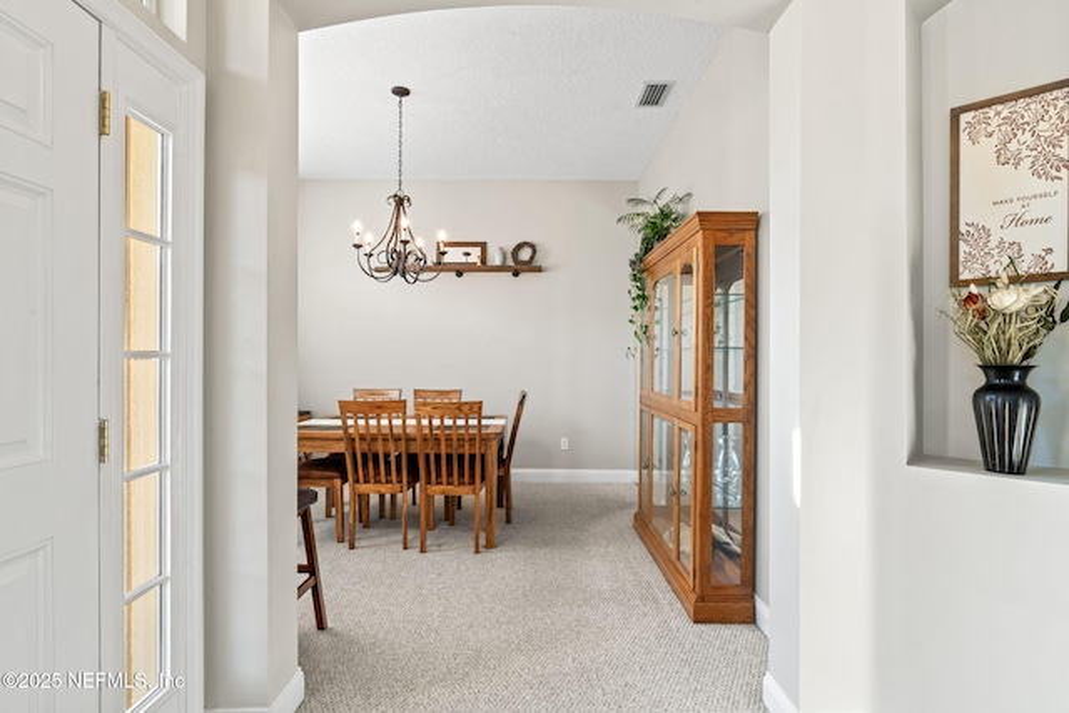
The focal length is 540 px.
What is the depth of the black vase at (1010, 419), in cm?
142.4
